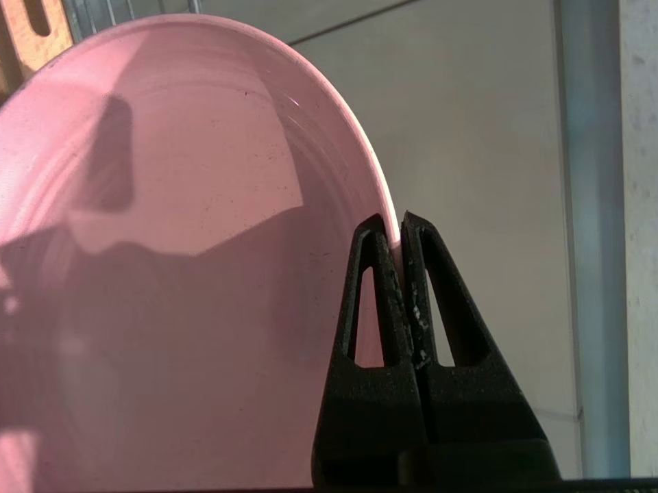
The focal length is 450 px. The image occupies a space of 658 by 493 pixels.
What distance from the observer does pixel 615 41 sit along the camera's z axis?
0.24m

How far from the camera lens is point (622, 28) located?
9.00 inches

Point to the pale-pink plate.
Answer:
(131, 274)

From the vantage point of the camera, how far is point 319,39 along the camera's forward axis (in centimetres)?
35.3

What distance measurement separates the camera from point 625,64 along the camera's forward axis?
0.751ft
